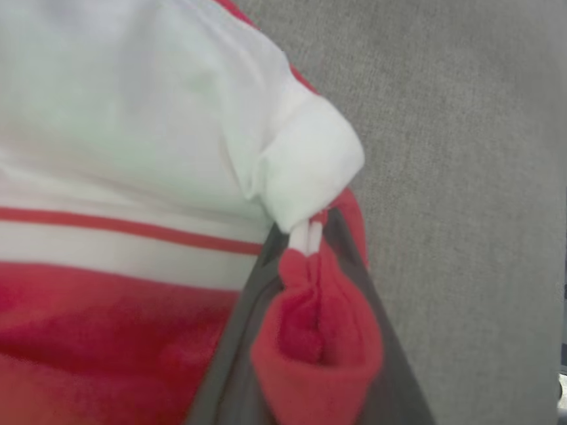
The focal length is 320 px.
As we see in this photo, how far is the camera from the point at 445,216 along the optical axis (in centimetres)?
12.4

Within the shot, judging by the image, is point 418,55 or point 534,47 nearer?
point 418,55

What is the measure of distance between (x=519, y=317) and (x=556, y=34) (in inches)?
6.72

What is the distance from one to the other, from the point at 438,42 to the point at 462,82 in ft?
0.076

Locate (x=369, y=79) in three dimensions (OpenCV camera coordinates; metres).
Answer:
(0.036, -0.057, 0.130)

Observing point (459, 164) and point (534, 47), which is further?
point (534, 47)

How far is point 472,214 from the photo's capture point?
12.8cm

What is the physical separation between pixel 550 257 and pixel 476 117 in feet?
0.240

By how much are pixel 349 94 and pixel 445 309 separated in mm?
92

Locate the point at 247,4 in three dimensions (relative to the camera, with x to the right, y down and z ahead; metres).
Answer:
(-0.015, -0.085, 0.126)

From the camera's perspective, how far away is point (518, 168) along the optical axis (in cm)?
13.8

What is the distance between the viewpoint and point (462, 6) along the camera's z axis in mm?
153

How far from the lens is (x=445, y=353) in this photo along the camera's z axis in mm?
113

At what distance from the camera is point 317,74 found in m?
0.125

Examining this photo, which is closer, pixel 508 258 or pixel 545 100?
pixel 508 258

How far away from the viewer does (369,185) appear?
120 millimetres

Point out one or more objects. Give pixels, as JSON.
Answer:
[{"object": "garment", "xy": [101, 164]}]

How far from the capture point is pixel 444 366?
112 mm
